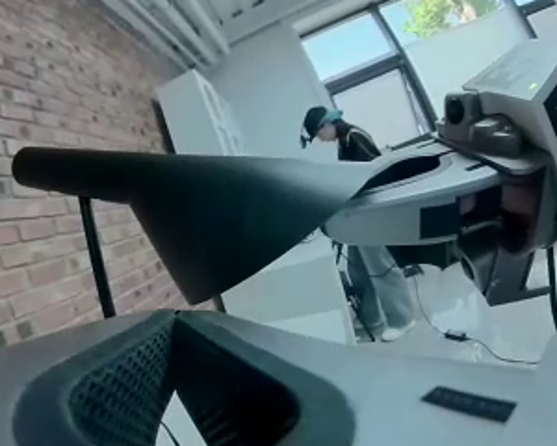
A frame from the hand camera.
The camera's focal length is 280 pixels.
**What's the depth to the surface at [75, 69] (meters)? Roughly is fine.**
Approx. 0.81 m

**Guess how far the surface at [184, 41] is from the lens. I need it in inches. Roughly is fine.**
Approx. 78 in

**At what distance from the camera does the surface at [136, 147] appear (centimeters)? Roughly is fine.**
Approx. 116 cm

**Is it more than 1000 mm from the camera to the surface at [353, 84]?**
Yep

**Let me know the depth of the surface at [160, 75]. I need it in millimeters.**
Approx. 1709 mm

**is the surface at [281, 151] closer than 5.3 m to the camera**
Yep

